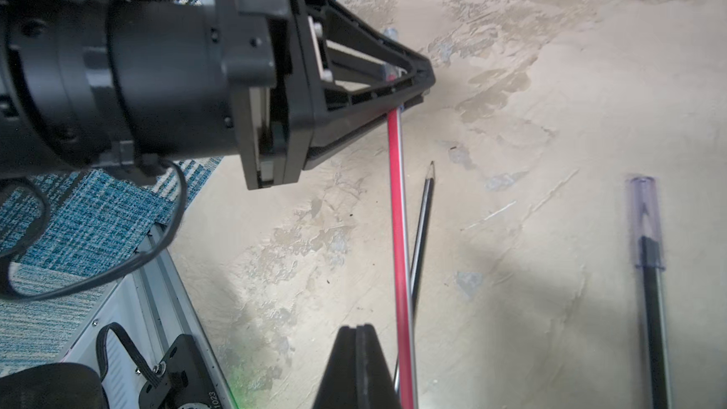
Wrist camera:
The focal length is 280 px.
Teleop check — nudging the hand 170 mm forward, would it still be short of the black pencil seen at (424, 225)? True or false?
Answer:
False
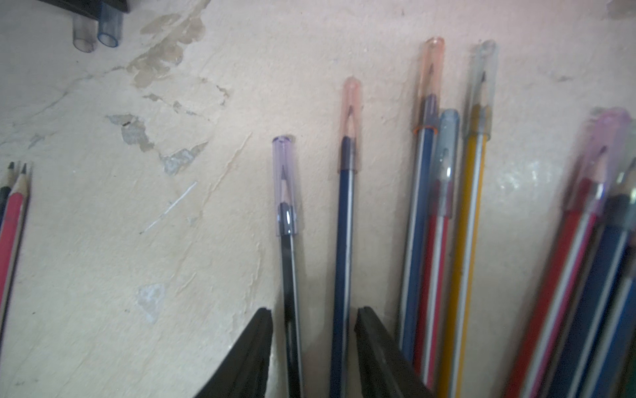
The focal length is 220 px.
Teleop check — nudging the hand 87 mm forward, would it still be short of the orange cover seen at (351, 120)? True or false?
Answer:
False
